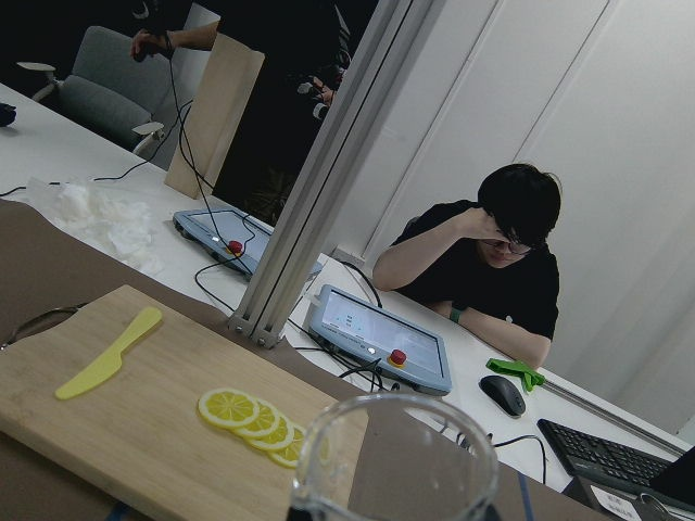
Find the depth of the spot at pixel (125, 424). 42.8 centimeters
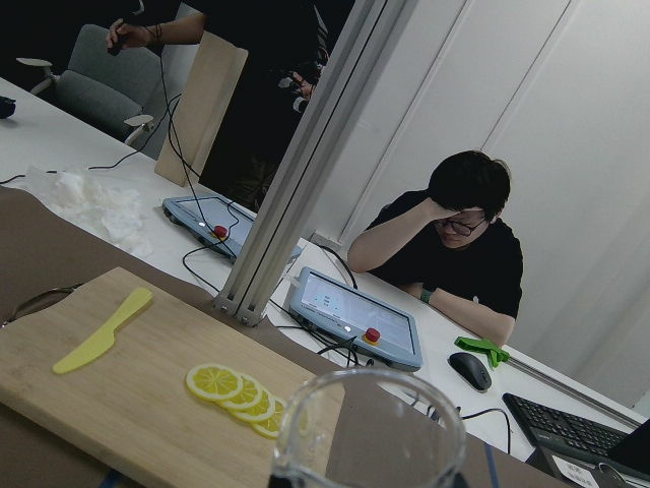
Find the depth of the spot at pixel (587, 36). 215.6 centimeters
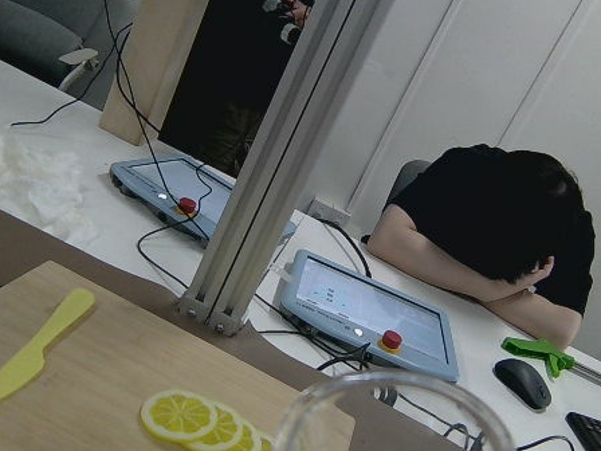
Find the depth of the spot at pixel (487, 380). 102.9 centimeters
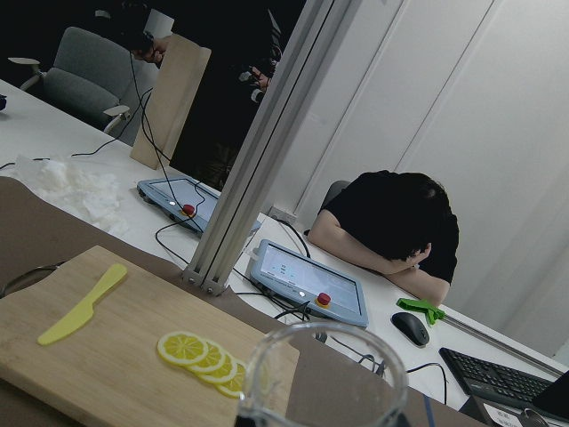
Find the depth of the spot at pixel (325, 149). 245.1 centimeters
